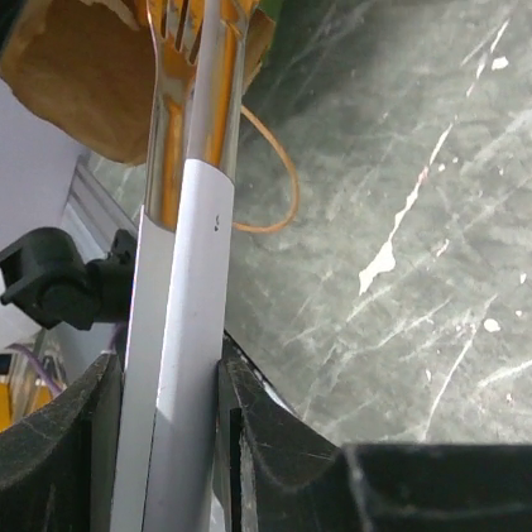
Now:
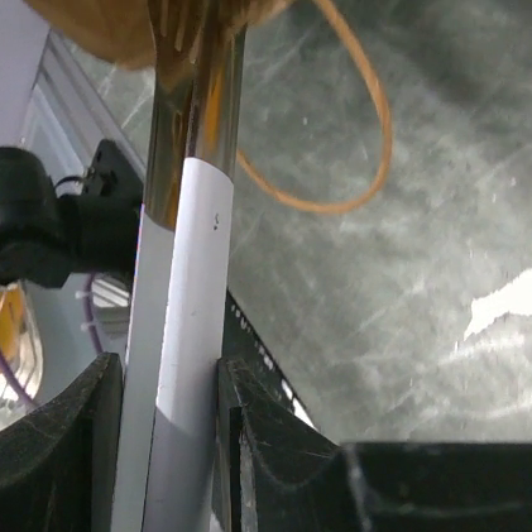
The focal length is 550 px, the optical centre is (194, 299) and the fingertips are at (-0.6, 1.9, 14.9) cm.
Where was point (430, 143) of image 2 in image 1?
[323, 181]
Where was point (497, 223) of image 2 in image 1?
[365, 219]
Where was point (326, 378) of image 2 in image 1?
[282, 357]
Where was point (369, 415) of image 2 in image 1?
[311, 372]
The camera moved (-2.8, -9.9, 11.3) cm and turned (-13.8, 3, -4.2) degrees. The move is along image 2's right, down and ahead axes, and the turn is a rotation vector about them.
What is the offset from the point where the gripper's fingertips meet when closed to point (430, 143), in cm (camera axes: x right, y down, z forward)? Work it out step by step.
Same point in image 1: (323, 181)
Lens distortion: small
With the camera's turn undone = (323, 181) rotated by (13.8, -3, 4.2) degrees = (316, 44)
Shift in x = 316 - 430 = -114 px
Pixels from centre = 316 - 194 = 122 px
Depth = (focal length * move right - pixels from centre * move ahead) / shift = (550 * (-2.8) - 122 * 11.3) / (-114) = (-1540 - 1378.6) / (-114) = -2918.6 / (-114) = 25.6 cm
Right of the camera = (x - centre x) * depth / focal length = (430 - 194) * 25.6 / 550 = 11.0 cm
Down from the camera = (y - centre y) * depth / focal length = (143 - 299) * 25.6 / 550 = -7.3 cm
From the fingertips = (right, down, depth) - fingertips = (11.0, -7.3, 25.6) - (-0.6, 1.9, 14.9) = (11.6, -9.2, 10.7) cm
Between the fingers? no
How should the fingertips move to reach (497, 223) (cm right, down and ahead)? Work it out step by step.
Same point in image 1: (365, 219)
Lens distortion: small
With the camera's turn undone = (365, 219) rotated by (13.8, -3, 4.2) degrees = (354, 91)
Shift in x = 354 - 497 = -143 px
Pixels from centre = 354 - 194 = 160 px
Depth = (focal length * move right - pixels from centre * move ahead) / shift = (550 * (-2.8) - 160 * 11.3) / (-143) = (-1540 - 1808) / (-143) = -3348 / (-143) = 23.4 cm
Right of the camera = (x - centre x) * depth / focal length = (497 - 194) * 23.4 / 550 = 12.9 cm
Down from the camera = (y - centre y) * depth / focal length = (223 - 299) * 23.4 / 550 = -3.2 cm
From the fingertips = (right, down, depth) - fingertips = (12.9, -3.2, 23.4) - (-0.6, 1.9, 14.9) = (13.5, -5.1, 8.5) cm
Between the fingers? no
